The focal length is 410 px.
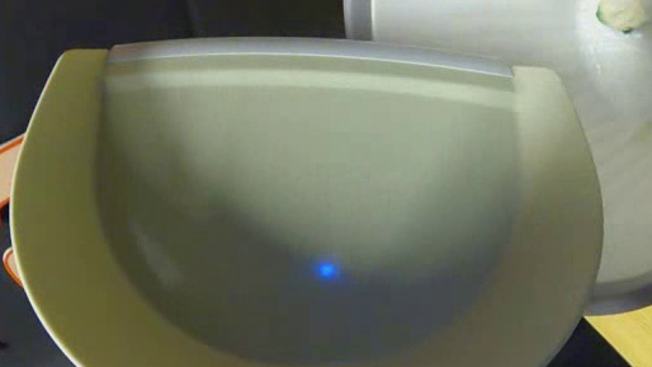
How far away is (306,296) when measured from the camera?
0.162 meters

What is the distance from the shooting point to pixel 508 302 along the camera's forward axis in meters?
0.136

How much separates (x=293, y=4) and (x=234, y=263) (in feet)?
1.138

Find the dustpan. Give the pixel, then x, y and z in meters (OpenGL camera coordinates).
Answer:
(311,239), at (-0.006, -0.027, -0.169)

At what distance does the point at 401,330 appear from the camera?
15.2 centimetres

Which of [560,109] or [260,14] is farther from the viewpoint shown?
[260,14]

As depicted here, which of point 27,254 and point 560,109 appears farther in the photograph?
point 560,109

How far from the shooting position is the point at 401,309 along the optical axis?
157 mm

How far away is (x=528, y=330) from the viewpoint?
0.386ft

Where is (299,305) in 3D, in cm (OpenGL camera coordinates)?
(-1.1, -5.7, -16.0)

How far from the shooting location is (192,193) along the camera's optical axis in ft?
0.548

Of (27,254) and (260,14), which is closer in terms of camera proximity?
(27,254)

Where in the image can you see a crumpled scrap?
(620, 12)

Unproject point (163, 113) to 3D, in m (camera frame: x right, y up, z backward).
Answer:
(-0.071, 0.036, -0.167)

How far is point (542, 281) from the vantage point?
130 mm

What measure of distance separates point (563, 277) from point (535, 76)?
104mm

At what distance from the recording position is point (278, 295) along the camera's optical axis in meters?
0.161

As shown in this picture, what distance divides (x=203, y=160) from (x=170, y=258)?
0.162ft

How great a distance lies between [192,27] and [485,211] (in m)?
0.322
